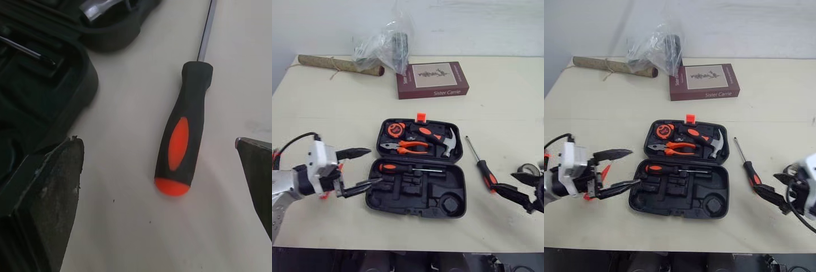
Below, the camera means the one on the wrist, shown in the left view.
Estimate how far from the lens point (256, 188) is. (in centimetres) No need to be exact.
8 cm from the camera.
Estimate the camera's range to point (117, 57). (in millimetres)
About 195 mm from the camera.
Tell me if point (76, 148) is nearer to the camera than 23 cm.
Yes.
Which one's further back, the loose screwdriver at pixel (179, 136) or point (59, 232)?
The loose screwdriver at pixel (179, 136) is deeper.
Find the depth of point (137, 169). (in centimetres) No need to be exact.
16 cm from the camera.
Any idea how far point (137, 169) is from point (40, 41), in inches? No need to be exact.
Somewhere around 5 in.
